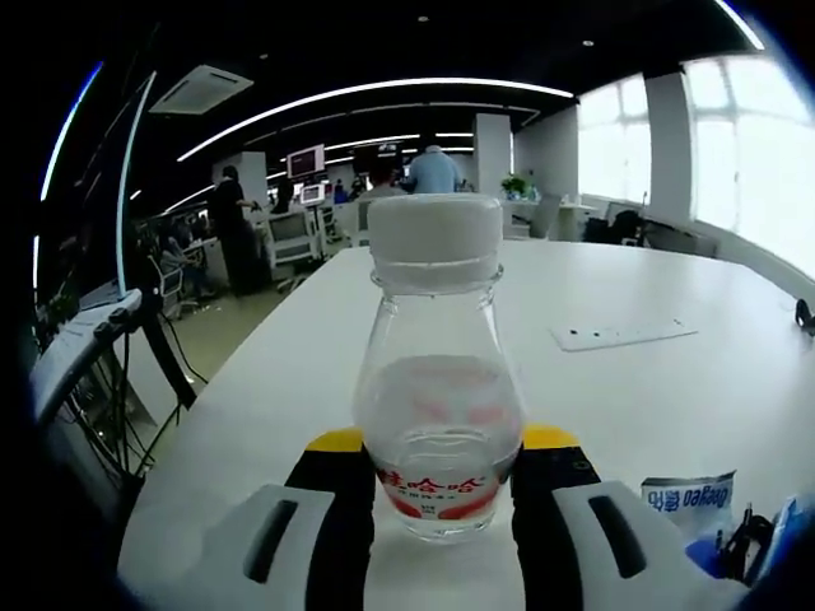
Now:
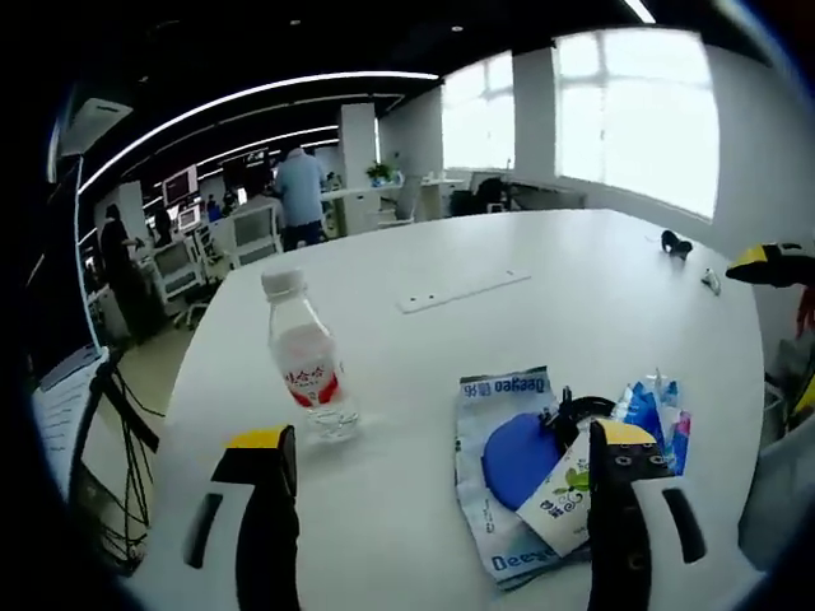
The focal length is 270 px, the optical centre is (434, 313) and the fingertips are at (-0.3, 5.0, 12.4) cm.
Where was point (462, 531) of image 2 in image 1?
out of view
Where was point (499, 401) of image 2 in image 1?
[684, 518]
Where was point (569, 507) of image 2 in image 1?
out of view
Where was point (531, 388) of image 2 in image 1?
[714, 502]
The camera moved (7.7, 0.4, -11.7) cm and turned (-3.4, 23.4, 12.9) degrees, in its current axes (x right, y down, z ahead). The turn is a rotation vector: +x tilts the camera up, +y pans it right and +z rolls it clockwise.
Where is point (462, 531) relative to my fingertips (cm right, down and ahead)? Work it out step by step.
Match in image 1: out of view, so can't triangulate
Depth ≈ 16.1 cm
Right of the camera ≈ 2.3 cm
Down from the camera ≈ 17.2 cm
From the fingertips = (right, down, depth) - fingertips = (2.3, 17.2, 16.1) - (-0.3, 5.0, 12.4) = (2.6, 12.2, 3.7) cm
Would the fingertips close on that exact spot? no
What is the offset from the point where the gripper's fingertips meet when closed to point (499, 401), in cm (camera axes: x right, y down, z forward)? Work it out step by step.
Match in image 1: (684, 518)
Lens distortion: too large to triangulate
Depth ≈ 26.4 cm
Right of the camera ≈ 6.8 cm
Down from the camera ≈ 9.1 cm
From the fingertips = (right, down, depth) - fingertips = (6.8, 9.1, 26.4) - (-0.3, 5.0, 12.4) = (7.1, 4.1, 14.0) cm
Would the fingertips close on that exact spot? no
